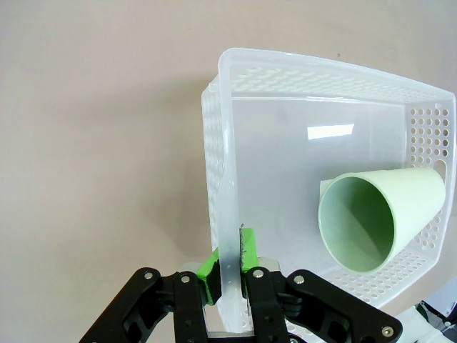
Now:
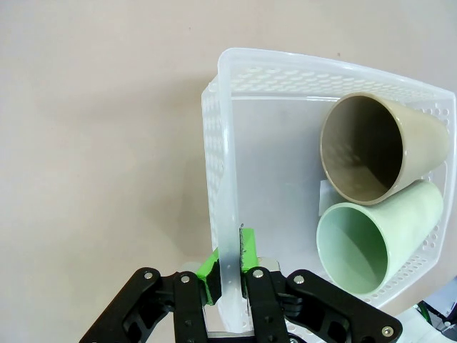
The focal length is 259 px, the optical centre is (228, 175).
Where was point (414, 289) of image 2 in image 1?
[413, 290]
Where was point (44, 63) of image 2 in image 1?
[45, 64]
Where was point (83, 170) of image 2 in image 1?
[83, 170]
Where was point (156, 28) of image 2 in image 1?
[156, 29]
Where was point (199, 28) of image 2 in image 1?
[199, 28]
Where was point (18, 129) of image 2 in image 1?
[19, 129]
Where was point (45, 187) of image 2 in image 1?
[46, 187]
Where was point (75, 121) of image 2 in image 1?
[76, 121]
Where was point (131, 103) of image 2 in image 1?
[131, 103]
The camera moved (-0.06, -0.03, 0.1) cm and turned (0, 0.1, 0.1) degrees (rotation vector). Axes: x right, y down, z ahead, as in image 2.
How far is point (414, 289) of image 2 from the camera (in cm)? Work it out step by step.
Same point in image 1: (413, 290)
Lens distortion: too large to triangulate
Depth ≈ 34.9 cm
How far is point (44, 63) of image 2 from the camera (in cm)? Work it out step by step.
Same point in image 1: (45, 64)
Lens distortion: too large to triangulate
Depth ≈ 18.6 cm
